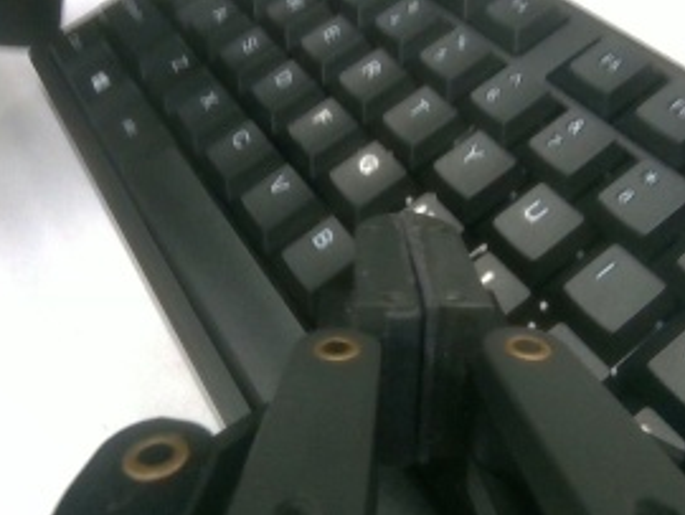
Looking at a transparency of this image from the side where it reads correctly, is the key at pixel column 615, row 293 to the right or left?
right

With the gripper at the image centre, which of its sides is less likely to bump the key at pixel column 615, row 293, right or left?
left

